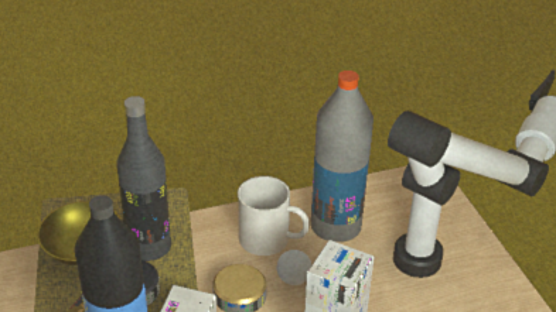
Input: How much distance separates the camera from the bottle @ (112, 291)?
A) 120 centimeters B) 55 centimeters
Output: A
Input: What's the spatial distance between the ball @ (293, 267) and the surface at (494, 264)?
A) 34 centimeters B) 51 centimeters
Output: A
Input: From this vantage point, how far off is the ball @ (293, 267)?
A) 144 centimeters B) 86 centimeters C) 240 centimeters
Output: A
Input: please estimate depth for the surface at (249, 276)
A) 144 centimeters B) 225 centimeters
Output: A
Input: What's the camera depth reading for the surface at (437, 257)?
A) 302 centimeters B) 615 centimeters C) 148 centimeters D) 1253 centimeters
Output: C
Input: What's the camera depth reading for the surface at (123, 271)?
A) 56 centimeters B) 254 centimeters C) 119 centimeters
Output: C
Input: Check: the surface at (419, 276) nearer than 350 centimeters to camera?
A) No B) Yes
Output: B
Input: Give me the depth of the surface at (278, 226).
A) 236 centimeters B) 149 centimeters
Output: B
